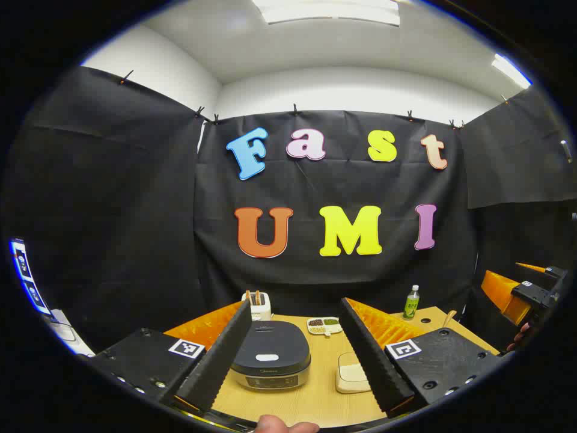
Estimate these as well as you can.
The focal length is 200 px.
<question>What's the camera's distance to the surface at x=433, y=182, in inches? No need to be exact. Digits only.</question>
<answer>34</answer>
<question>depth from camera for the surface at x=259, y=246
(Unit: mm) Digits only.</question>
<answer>972</answer>
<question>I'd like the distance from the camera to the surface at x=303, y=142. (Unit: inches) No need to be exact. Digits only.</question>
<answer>39</answer>
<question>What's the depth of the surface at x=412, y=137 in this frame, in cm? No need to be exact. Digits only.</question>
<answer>91</answer>
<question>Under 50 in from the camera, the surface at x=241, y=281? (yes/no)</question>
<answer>Yes.</answer>
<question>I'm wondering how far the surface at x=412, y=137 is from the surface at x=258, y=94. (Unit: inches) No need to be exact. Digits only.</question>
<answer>54</answer>
